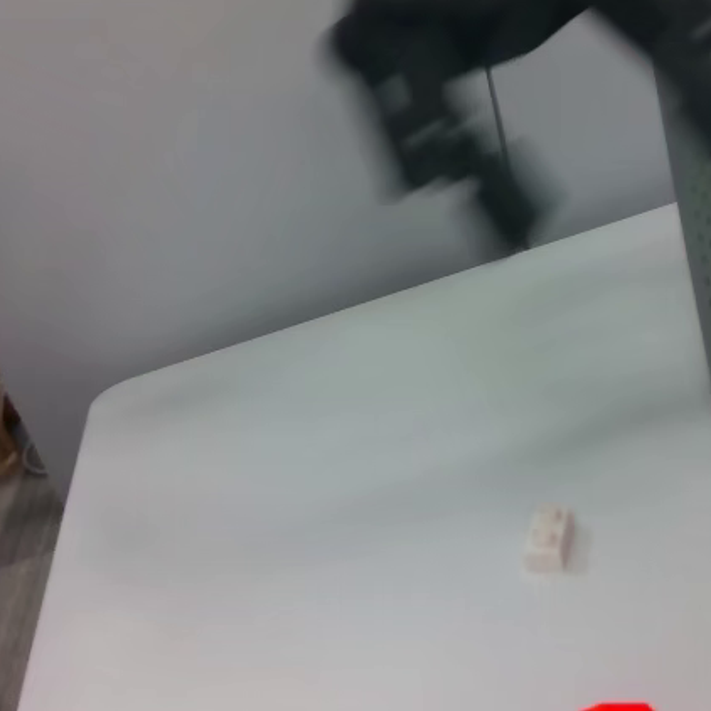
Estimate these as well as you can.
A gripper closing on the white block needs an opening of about 2 cm.
